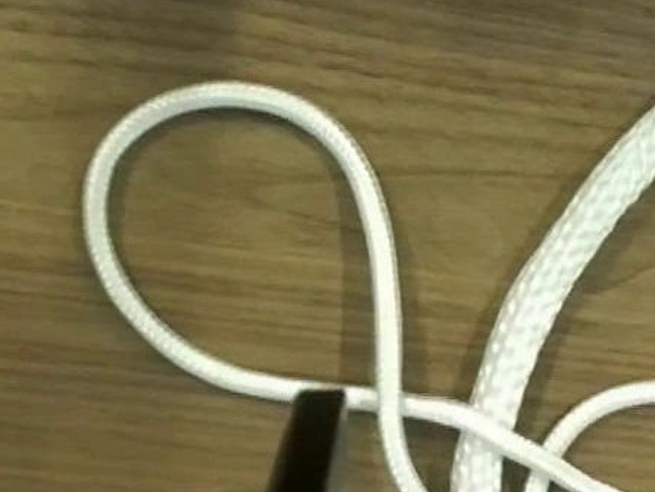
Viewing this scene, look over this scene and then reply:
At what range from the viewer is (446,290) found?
288mm

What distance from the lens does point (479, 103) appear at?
279 mm

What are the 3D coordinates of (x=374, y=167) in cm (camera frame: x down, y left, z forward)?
(-2.1, -1.3, 28.3)

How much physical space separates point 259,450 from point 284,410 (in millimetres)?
13

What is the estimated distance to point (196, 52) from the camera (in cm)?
28.0

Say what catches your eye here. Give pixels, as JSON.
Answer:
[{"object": "thin white rope", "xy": [386, 304]}, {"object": "thick white braided rope", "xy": [571, 254]}]

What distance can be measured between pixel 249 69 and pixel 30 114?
5.7cm

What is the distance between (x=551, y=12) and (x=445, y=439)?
11.8 centimetres

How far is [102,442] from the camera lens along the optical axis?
298 mm

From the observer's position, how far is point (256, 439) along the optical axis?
29.7 centimetres

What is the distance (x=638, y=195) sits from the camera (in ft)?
0.904

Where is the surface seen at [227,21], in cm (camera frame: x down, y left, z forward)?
(-5.7, 2.5, 27.9)

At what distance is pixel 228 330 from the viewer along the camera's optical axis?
29.2 cm

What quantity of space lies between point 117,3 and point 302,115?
0.177 feet

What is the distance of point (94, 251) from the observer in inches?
11.09
